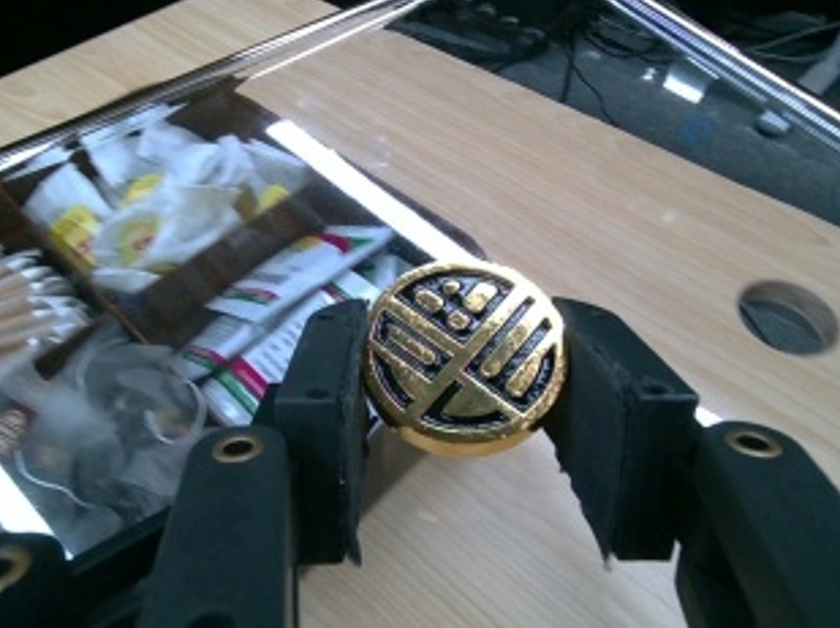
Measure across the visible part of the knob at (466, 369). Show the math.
True size: about 3.1 cm
Edges: (466, 262), (466, 452)
Apparent size = 452 - 262 = 190 px
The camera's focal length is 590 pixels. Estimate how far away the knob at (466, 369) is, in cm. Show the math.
Depth = focal length * true size / apparent size = 590 * 3.1 / 190 = 9.6 cm
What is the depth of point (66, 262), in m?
0.283
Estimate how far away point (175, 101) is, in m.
0.347
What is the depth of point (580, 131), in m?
0.408
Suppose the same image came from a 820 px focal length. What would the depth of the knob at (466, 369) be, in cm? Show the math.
Depth = focal length * true size / apparent size = 820 * 3.1 / 190 = 13.4 cm
